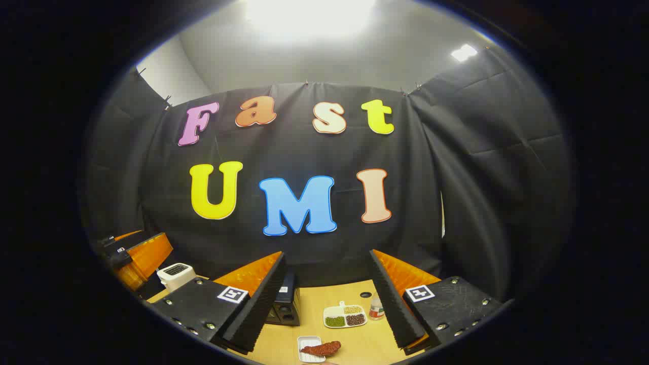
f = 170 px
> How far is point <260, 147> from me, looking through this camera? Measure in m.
0.727 meters
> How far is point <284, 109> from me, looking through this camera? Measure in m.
0.786 meters
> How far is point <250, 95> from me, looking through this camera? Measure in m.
0.771 meters
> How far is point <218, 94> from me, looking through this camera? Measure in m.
0.727 meters
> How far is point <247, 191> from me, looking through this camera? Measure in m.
0.687 meters
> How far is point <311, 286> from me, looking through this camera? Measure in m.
0.666 meters
